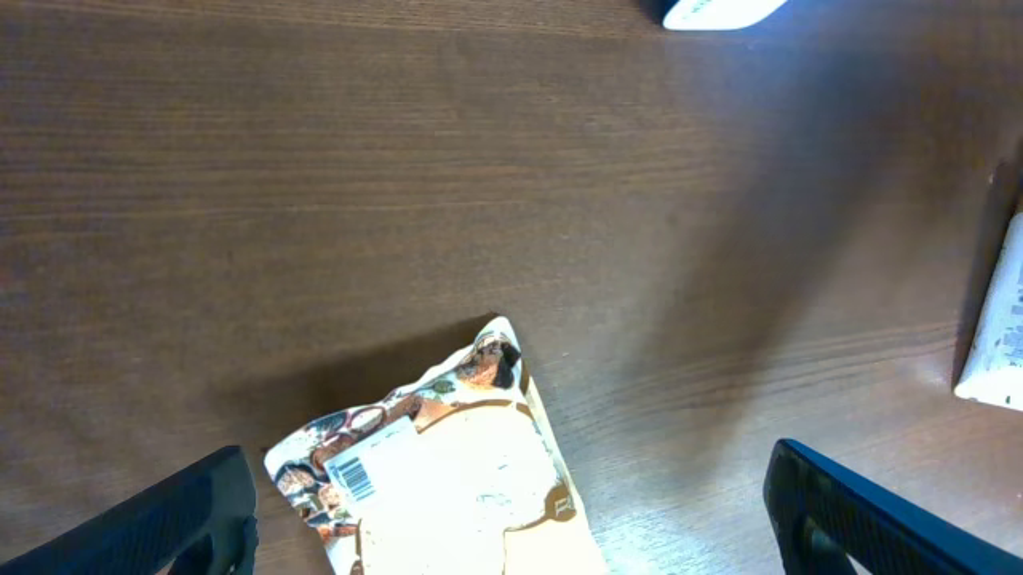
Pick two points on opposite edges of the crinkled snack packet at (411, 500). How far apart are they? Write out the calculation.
Physical span ≈ 14.3 cm
Edge pixels: (321, 536), (556, 443)
Span in the image = √((556 - 321)² + (536 - 443)²) = 253 px
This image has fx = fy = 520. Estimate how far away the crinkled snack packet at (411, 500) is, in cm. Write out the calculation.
Depth = focal length × physical span / span in the image = 520 × 14.3 / 253 = 29.4 cm
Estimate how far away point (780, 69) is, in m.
0.404
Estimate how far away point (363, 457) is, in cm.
27.3
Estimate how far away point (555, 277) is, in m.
0.341
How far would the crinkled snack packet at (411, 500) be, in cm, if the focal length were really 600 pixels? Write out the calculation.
Depth = focal length × physical span / span in the image = 600 × 14.3 / 253 = 33.9 cm
